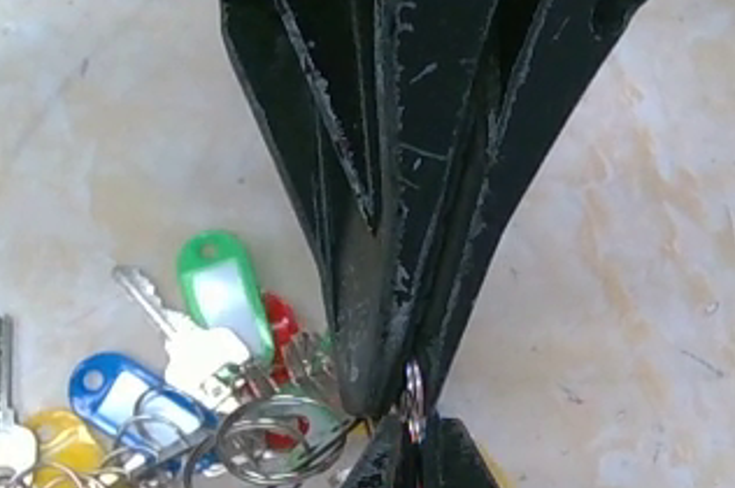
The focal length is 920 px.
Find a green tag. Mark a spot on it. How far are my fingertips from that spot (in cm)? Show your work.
Where the fingertips would meet: pixel (428, 436), depth: about 14.9 cm
Green tag: pixel (215, 275), depth: about 28.8 cm
Ahead = object depth - fingertip depth = 28.8 - 14.9 = 13.9 cm
Right of the fingertips: about -7.1 cm
Down from the fingertips: about -3.2 cm
Straight-line distance = sqrt(ahead^2 + right^2 + down^2) = sqrt(13.9^2 + (-7.1)^2 + (-3.2)^2) = 15.9 cm
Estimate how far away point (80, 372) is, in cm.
27.0
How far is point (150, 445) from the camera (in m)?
0.273
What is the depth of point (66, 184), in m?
0.280
